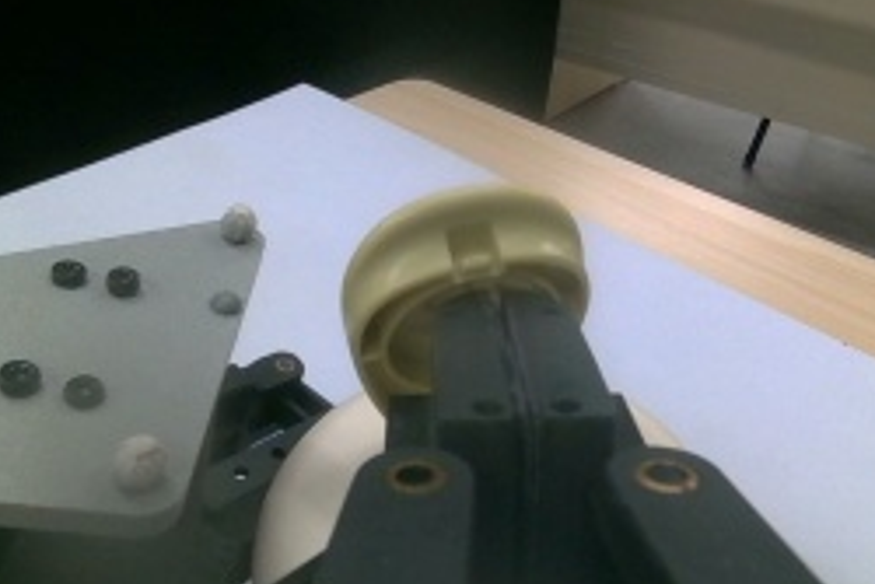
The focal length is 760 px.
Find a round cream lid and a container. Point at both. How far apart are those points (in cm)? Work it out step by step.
Round cream lid: pixel (460, 264), depth ≈ 10.0 cm
Container: pixel (327, 484), depth ≈ 11.4 cm
Gap across the image ≈ 3.8 cm
Depth gap = 11.4 − 10.0 = 1.4 cm
Distance = √(gap across the image² + depth gap²) = √(3.8² + 1.4²) = 4.0 cm
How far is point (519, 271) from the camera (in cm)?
10.3
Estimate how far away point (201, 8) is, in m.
0.805
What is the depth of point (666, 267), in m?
0.362
